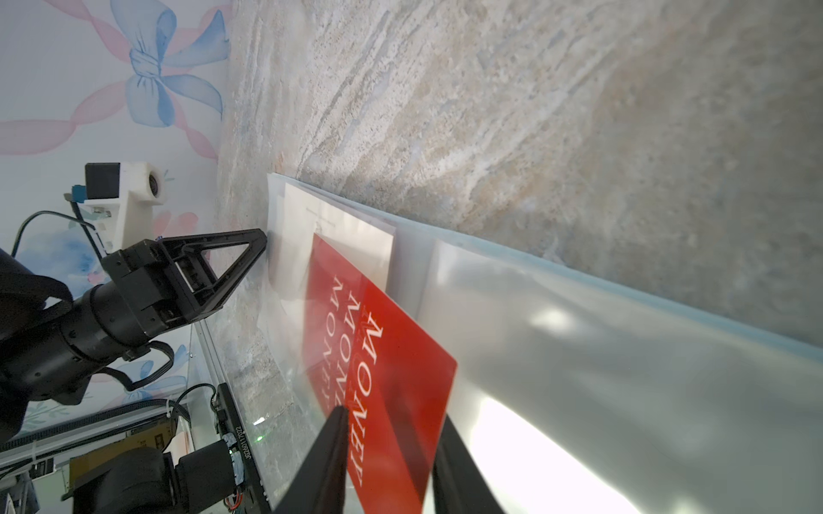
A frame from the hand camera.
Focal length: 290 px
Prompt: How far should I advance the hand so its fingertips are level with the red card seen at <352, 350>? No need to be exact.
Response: 1 in

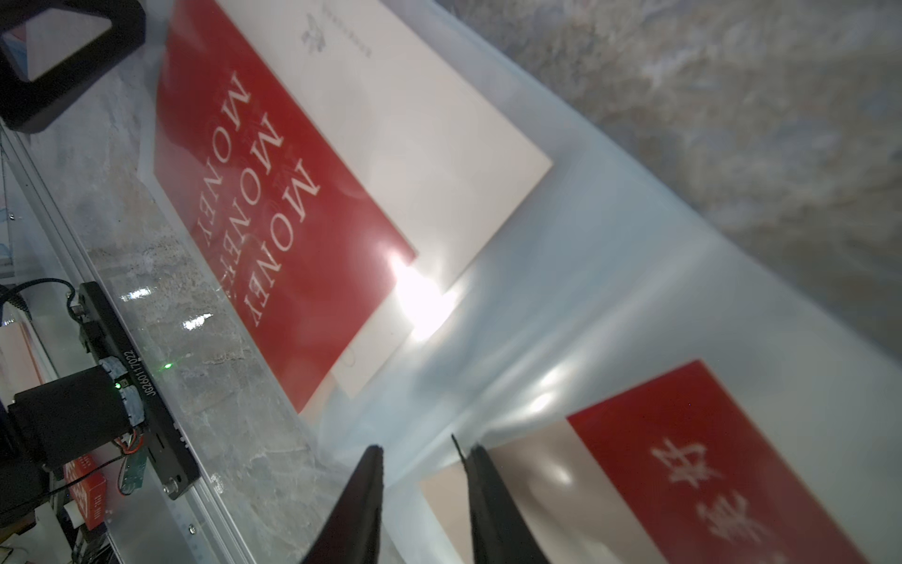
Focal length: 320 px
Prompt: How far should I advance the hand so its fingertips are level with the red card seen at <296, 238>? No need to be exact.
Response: 2 in

